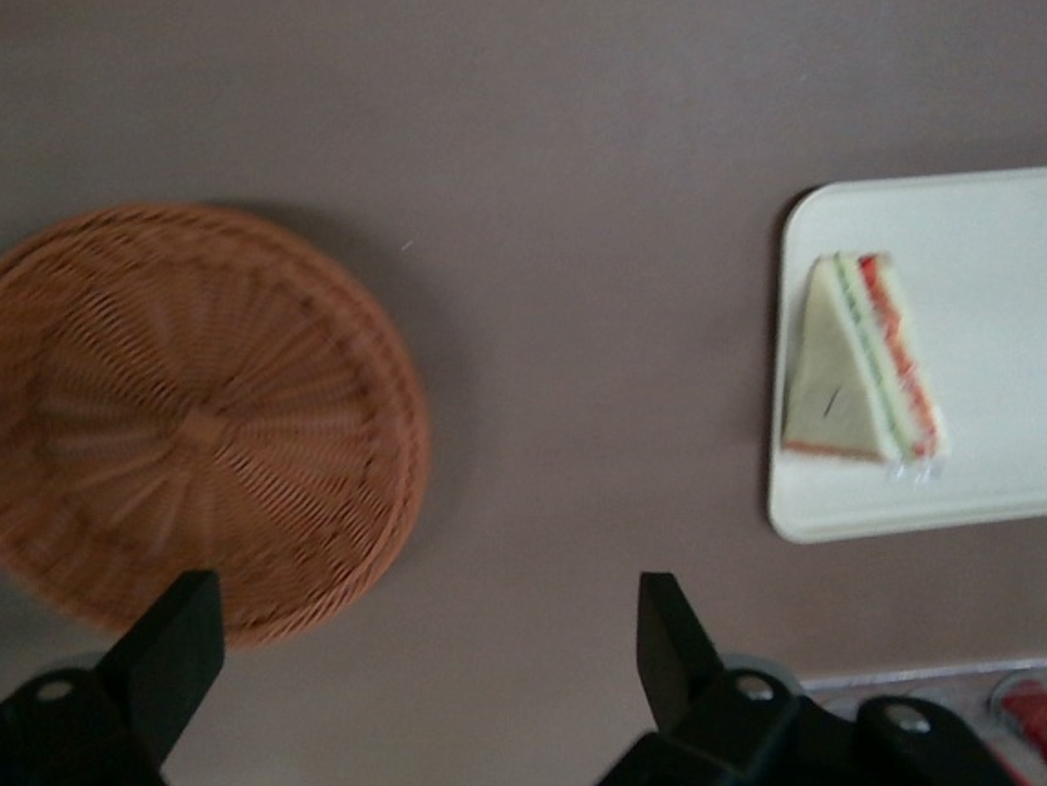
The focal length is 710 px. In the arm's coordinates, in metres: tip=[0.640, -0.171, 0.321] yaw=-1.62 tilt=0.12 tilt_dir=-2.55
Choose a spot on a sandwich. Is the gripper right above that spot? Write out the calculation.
Sandwich: pixel (859, 367)
Spot straight below the gripper: (430, 309)
Error right in the image ≈ 0.262 m
Error up in the image ≈ -0.030 m
Image right, in the arm's axes = (cos(yaw), sin(yaw)) = (cos(-1.62), sin(-1.62)) = (-0.049, -0.999)
Image up, in the arm's axes = (-sin(yaw), cos(yaw)) = (0.999, -0.049)
Move = error right · image right + error up · image up = 0.262 · (-0.049, -0.999) + (-0.030) · (0.999, -0.049) = (-0.043, -0.260) m
Target = tip + move = (0.640, -0.171) + (-0.043, -0.260) = (0.597, -0.431) m
Length of the move = √((-0.043)² + (-0.260)²) = 0.264 m
Lined up (within 0.02 m)? 0.264 ≥ 0.02, so no
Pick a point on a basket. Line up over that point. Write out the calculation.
Basket: pixel (172, 422)
Spot straight below the gripper: (430, 309)
Error right in the image ≈ -0.170 m
Error up in the image ≈ -0.068 m
Image right, in the arm's axes = (cos(yaw), sin(yaw)) = (cos(-1.62), sin(-1.62)) = (-0.049, -0.999)
Image up, in the arm's axes = (-sin(yaw), cos(yaw)) = (0.999, -0.049)
Move = error right · image right + error up · image up = -0.170 · (-0.049, -0.999) + (-0.068) · (0.999, -0.049) = (-0.060, 0.173) m
Target = tip + move = (0.640, -0.171) + (-0.060, 0.173) = (0.580, 0.002) m
Length of the move = √((-0.060)² + 0.173²) = 0.183 m
Lined up already (within 0.02 m)? 0.183 ≥ 0.02, so no
